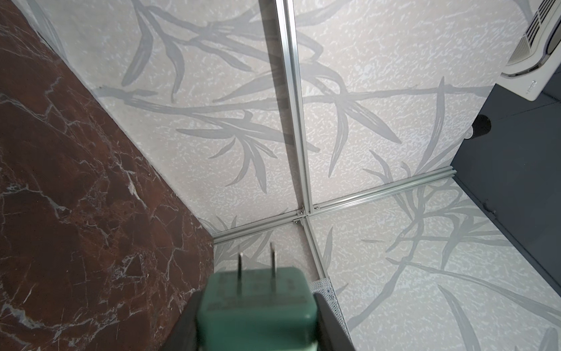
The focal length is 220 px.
closer one? the point at (x=163, y=129) / the point at (x=4, y=17)
the point at (x=4, y=17)
What's the distance to the point at (x=411, y=56) from the camera position?
about 21.8 inches
Is it the case that the point at (x=53, y=90) is closer to the camera than the point at (x=433, y=276)? (yes/no)
yes
Depth estimate for the point at (x=488, y=264), please.
about 28.1 inches
How far into the scene is the point at (x=188, y=182), counting from the camera?
about 26.2 inches
Now find how far the point at (x=53, y=90) is from the point at (x=488, y=264).
about 43.5 inches
What's the as-the-crow-flies distance from the point at (x=433, y=276) to the point at (x=163, y=129)?
about 34.0 inches
